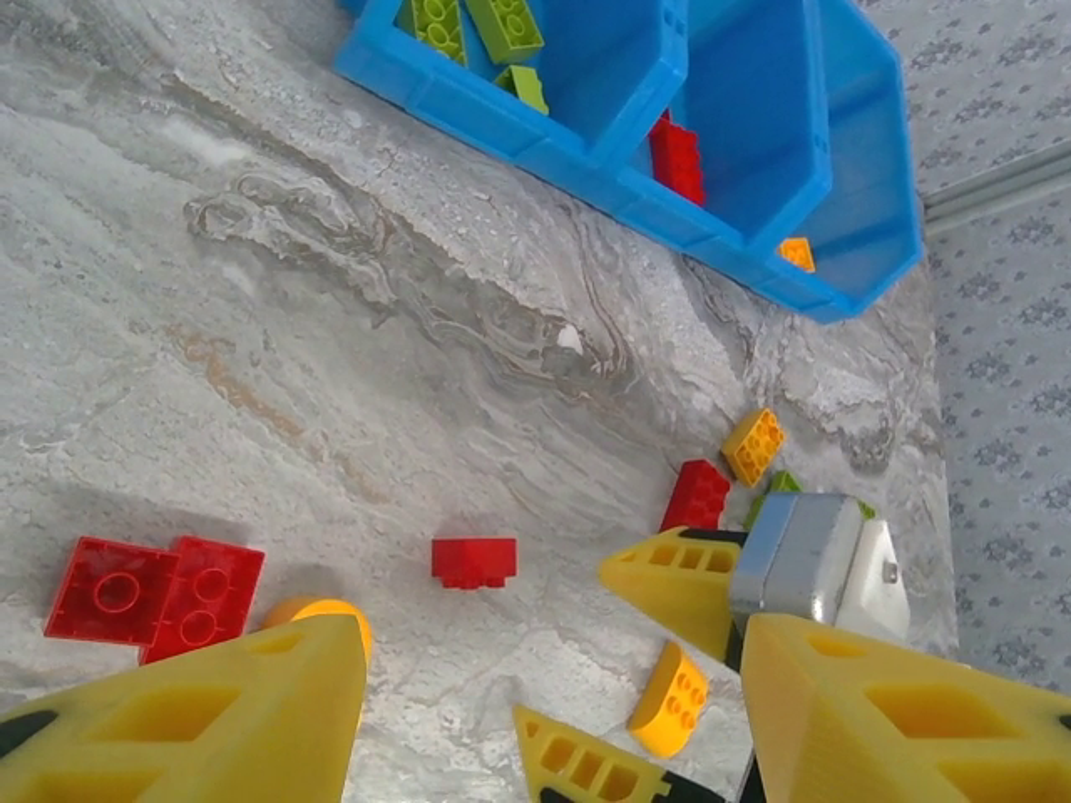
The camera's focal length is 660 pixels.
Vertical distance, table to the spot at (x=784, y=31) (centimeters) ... 10
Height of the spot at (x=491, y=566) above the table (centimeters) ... 3
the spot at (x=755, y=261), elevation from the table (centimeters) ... 5
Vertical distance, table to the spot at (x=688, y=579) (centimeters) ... 14
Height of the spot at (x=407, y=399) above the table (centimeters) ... 0
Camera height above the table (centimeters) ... 31
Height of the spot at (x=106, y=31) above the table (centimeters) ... 0
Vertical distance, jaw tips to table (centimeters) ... 23
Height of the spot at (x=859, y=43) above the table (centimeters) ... 10
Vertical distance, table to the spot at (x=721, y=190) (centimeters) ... 4
